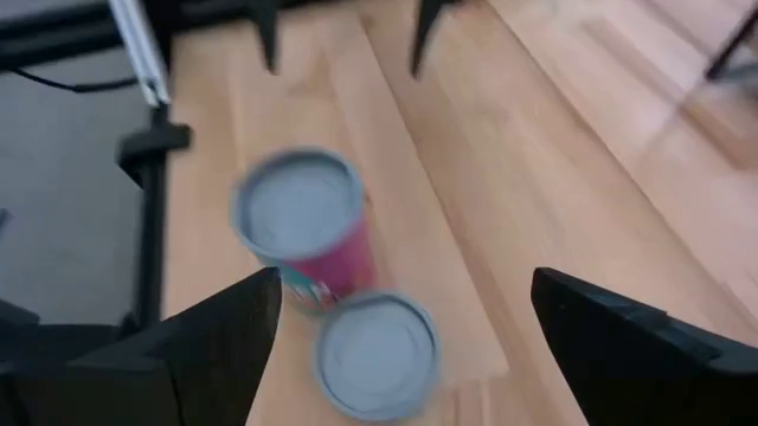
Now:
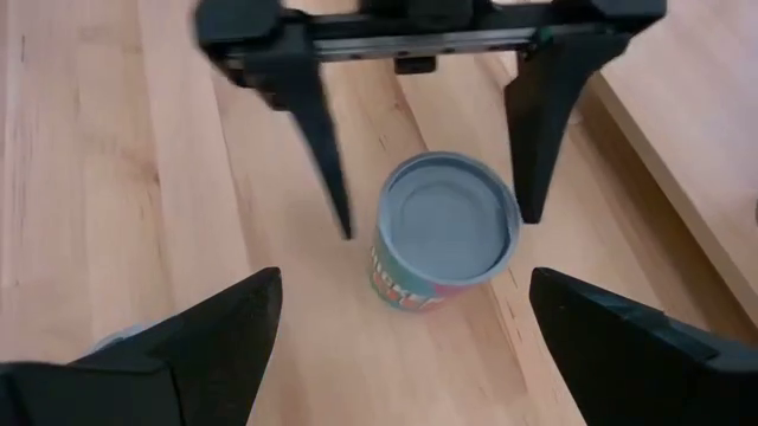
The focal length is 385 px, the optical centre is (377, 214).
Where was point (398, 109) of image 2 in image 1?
[580, 128]
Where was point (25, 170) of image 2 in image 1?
hidden
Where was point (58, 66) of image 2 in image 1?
[274, 112]
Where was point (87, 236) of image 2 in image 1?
hidden
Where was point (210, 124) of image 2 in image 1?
[407, 149]
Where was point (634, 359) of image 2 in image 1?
on the gripper
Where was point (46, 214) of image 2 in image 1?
hidden
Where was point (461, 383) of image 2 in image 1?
hidden
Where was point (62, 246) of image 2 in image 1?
hidden
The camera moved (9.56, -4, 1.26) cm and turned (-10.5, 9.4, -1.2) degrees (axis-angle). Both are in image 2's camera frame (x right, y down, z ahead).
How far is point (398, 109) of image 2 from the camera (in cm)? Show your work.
In image 1: (580, 128)
Lens distortion: small
Without the rotation = (580, 128) rotated by (10.5, -9.4, 1.2) degrees = (516, 63)
Parallax in x = 516 - 398 = 118 px
Pixels from centre = 516 - 377 = 139 px
Depth = (focal length * move right - pixels from centre * move ahead) / parallax = (385 * 9.56 - 139 * 1.26) / 118 = (3680.6 - 175.14) / 118 = 3505.46 / 118 = 29.7 cm
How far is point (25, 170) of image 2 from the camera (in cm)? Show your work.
In image 1: hidden, so can't triangulate
Depth ≈ 24.6 cm
